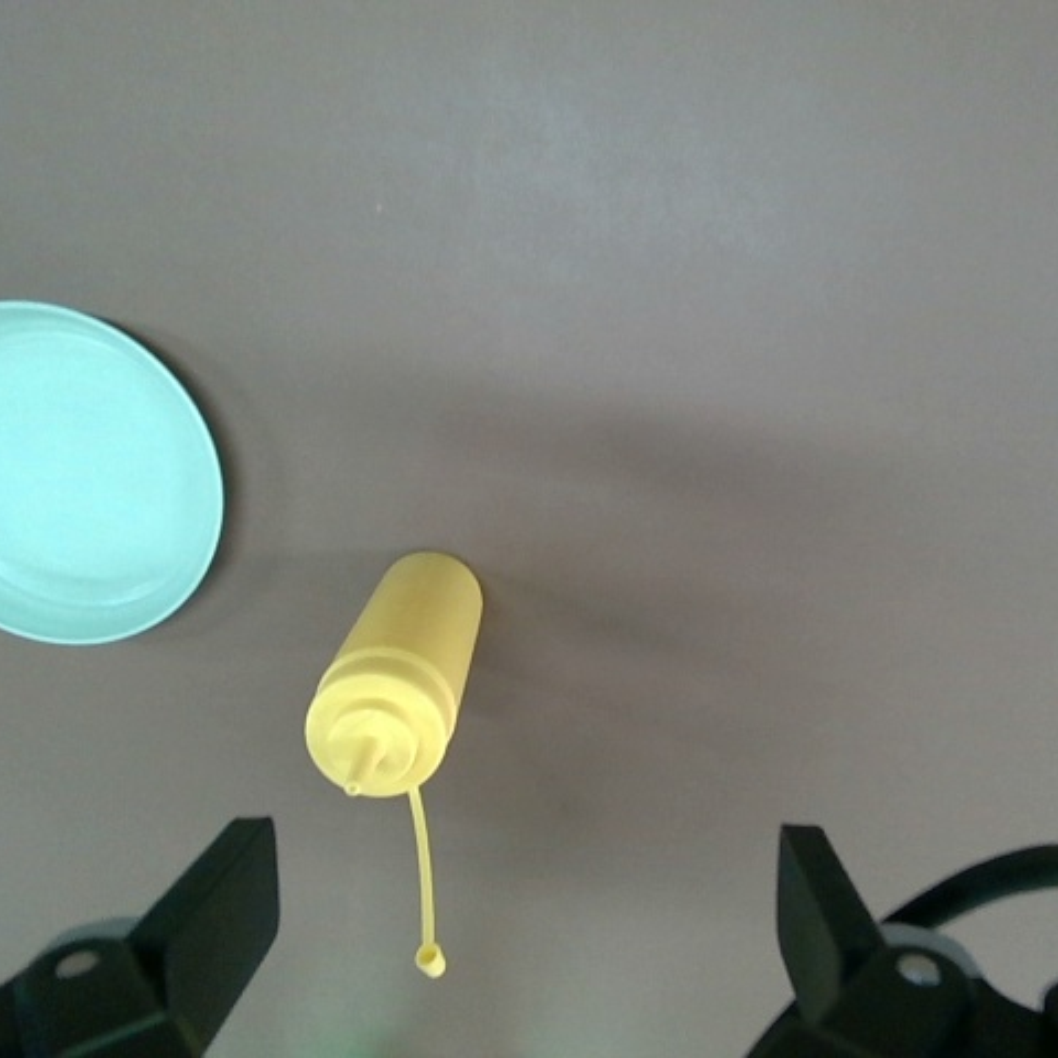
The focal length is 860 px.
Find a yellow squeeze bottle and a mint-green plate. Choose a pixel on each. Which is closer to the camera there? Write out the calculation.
Yellow squeeze bottle: pixel (382, 715), depth ≈ 35.9 cm
Mint-green plate: pixel (54, 486), depth ≈ 50.2 cm
Compare the depths: 35.9 < 50.2
Answer: yellow squeeze bottle
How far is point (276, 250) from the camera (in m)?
0.468
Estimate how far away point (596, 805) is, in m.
0.567
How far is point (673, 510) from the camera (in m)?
0.508
